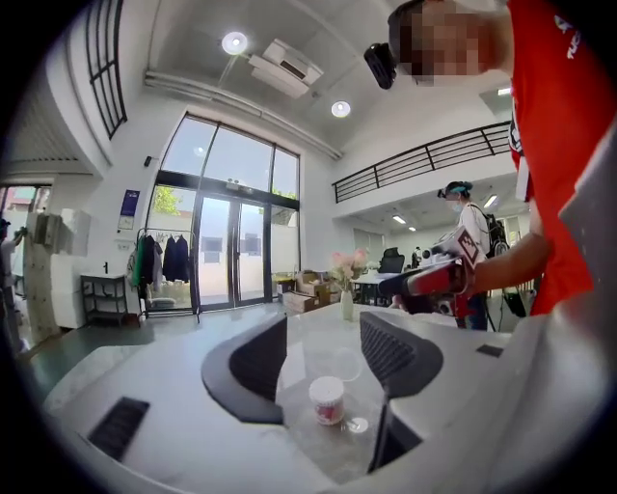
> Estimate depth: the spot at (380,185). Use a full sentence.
Measured from the camera, the spot at (380,185) is 341.2 centimetres away.
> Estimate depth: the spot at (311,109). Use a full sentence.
Measured from the camera, the spot at (311,109) is 336.9 centimetres away.
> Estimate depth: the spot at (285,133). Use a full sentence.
Measured from the camera, the spot at (285,133) is 338.9 centimetres away.
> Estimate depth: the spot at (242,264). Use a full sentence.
Measured from the camera, the spot at (242,264) is 280.4 centimetres away.
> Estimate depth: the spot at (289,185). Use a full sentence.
Measured from the camera, the spot at (289,185) is 374.4 centimetres away.
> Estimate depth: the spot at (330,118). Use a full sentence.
Measured from the camera, the spot at (330,118) is 370.6 centimetres away.
